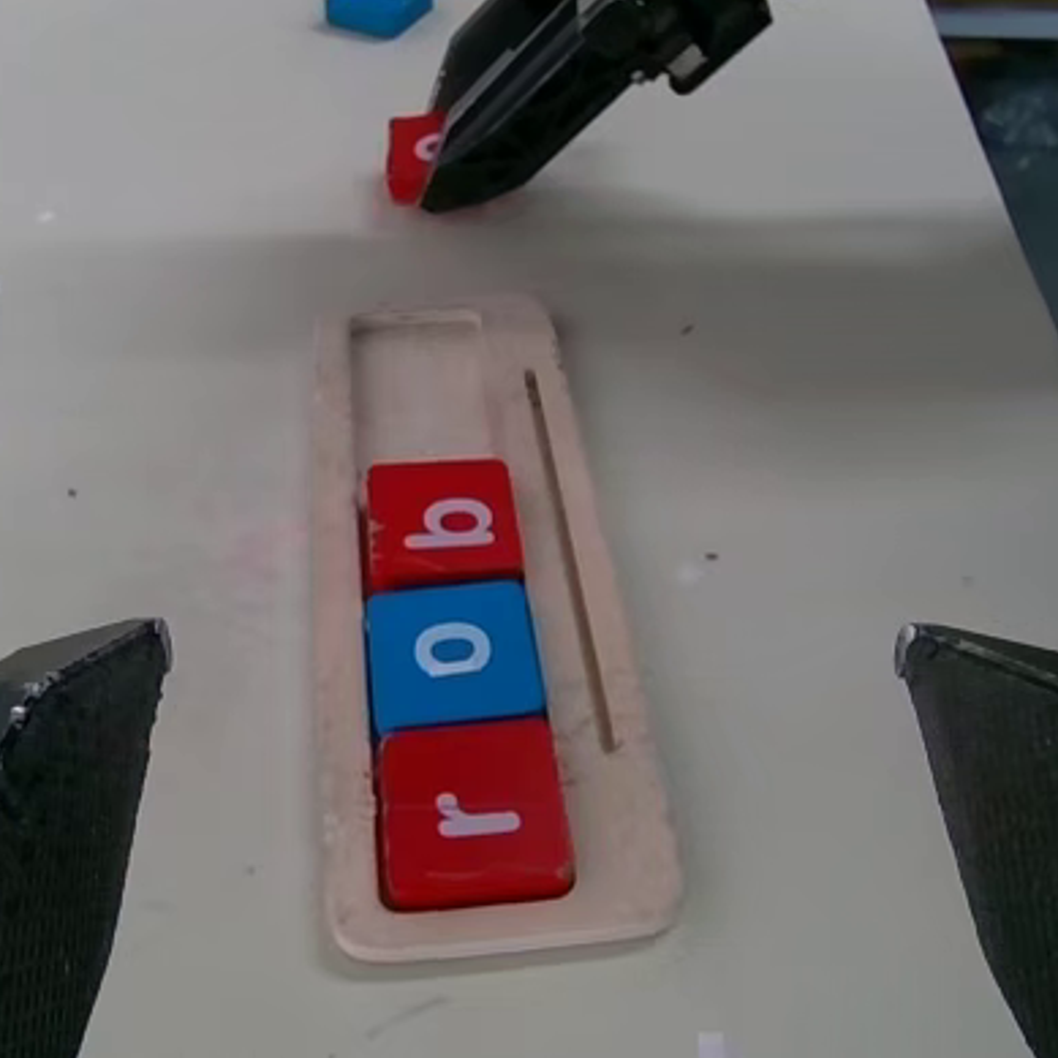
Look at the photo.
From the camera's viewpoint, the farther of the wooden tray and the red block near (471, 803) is the wooden tray.
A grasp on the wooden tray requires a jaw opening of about 0.060 m.
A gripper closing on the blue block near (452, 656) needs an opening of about 0.030 m.
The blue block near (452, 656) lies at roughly 0.198 m from the camera.
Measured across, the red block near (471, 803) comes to 0.031 m.
